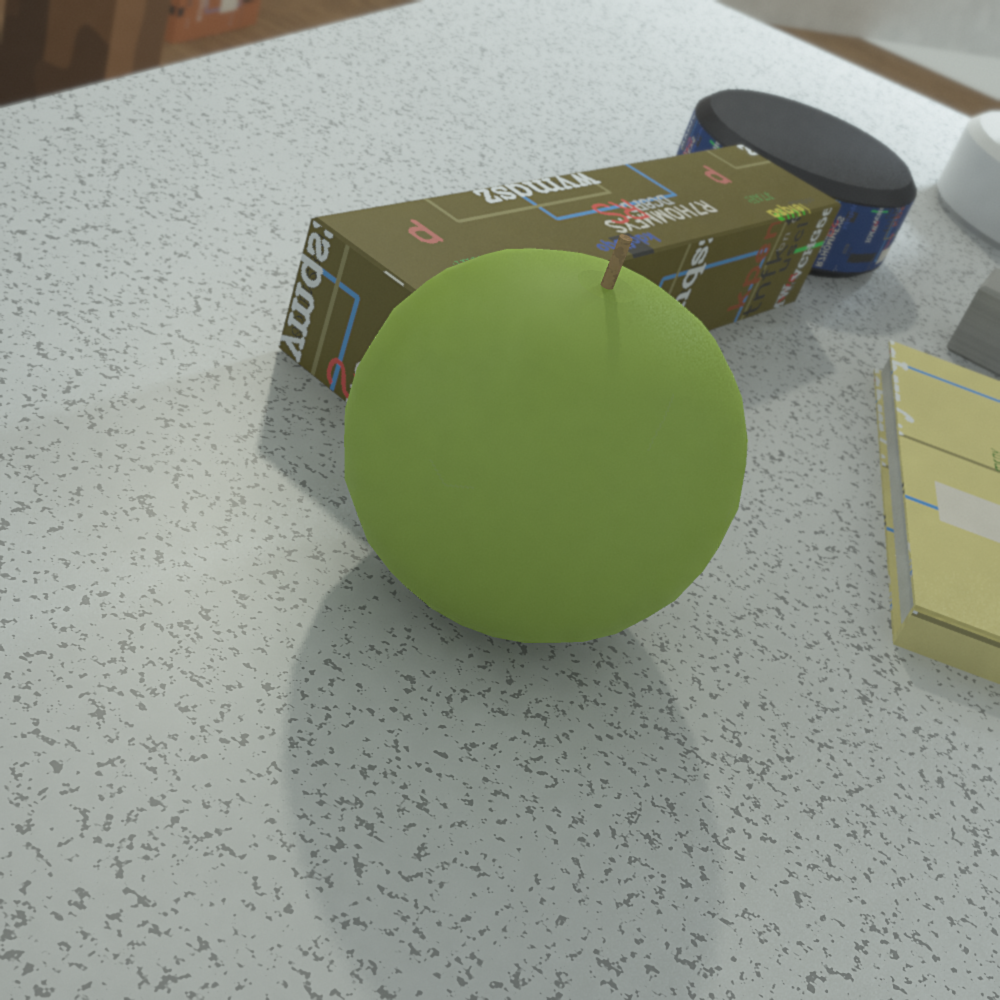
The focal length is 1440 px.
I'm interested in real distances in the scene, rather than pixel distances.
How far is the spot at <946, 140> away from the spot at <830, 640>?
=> ~0.448 metres
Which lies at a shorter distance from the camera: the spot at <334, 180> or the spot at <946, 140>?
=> The spot at <334, 180>
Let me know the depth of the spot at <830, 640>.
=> ~0.329 metres
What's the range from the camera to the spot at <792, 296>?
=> ~0.475 metres
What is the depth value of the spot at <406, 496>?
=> ~0.259 metres
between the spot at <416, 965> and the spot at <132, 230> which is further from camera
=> The spot at <132, 230>
